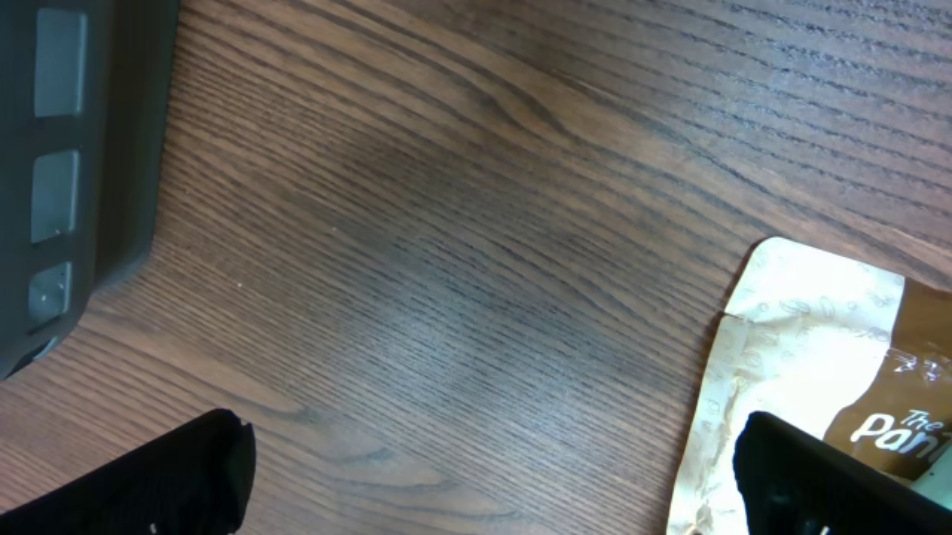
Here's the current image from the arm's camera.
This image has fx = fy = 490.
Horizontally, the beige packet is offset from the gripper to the right.
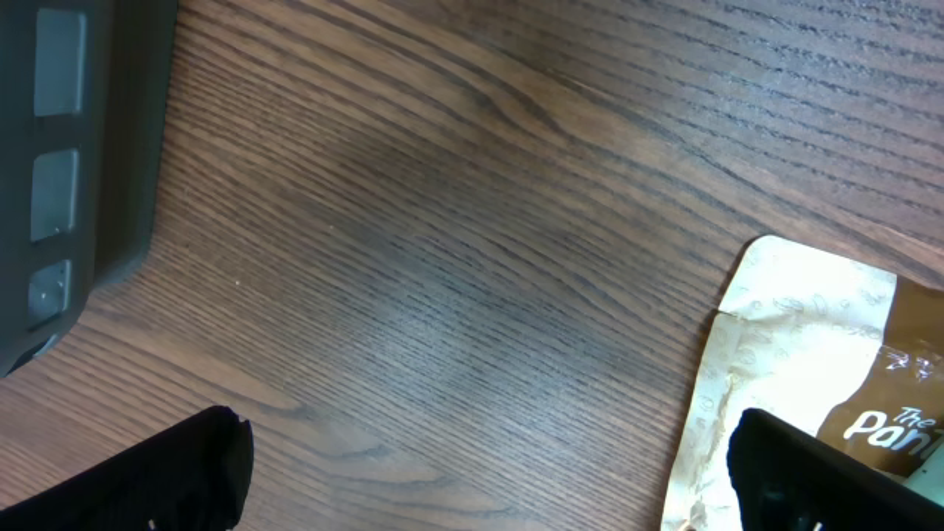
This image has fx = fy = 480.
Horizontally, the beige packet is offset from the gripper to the right.
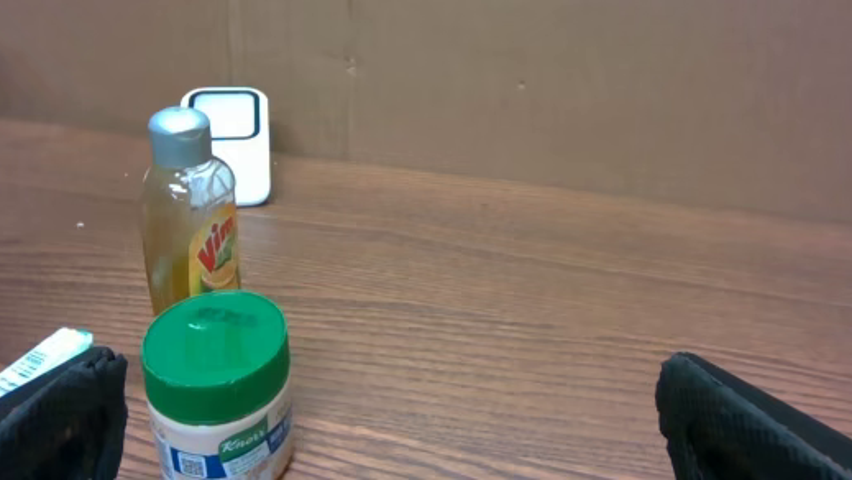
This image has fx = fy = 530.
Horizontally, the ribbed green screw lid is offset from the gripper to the left.
